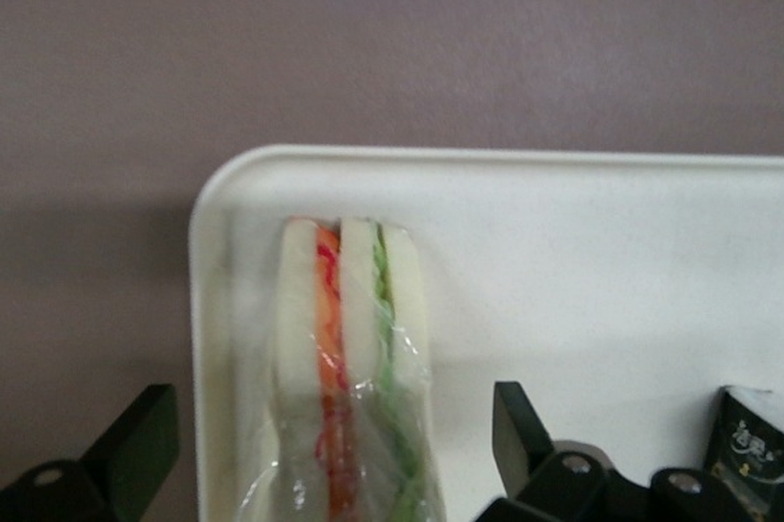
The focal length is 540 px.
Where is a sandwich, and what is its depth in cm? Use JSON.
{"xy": [356, 482], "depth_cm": 15.2}
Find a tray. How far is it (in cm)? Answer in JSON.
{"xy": [627, 285], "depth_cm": 21.7}
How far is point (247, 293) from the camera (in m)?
0.207
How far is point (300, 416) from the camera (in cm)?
15.9
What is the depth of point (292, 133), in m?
0.203
